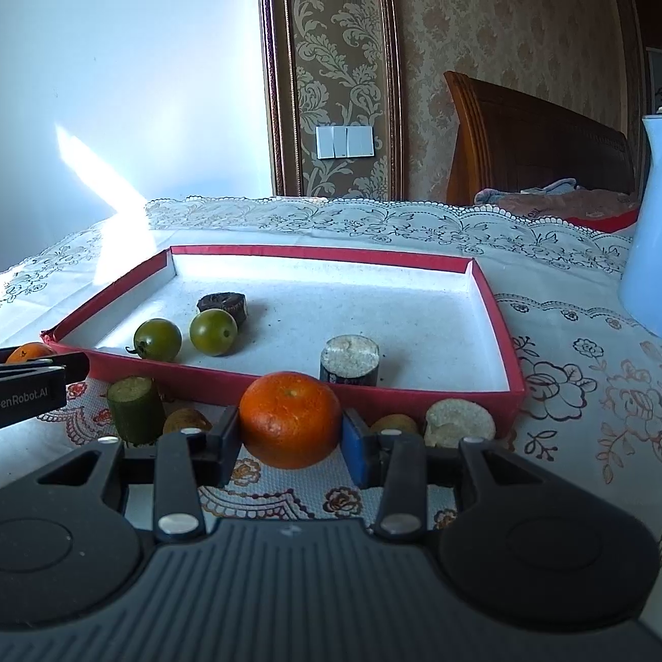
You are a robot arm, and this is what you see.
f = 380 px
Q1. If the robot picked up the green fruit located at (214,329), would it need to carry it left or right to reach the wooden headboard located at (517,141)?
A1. right

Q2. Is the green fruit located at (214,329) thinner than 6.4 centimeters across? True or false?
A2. True

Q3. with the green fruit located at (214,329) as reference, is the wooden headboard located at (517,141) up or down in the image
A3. up

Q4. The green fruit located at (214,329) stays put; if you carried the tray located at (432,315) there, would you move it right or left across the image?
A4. left

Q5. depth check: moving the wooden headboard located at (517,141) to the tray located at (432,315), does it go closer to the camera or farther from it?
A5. closer

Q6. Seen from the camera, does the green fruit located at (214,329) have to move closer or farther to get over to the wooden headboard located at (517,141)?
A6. farther

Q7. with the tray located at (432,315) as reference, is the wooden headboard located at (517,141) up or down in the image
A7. up

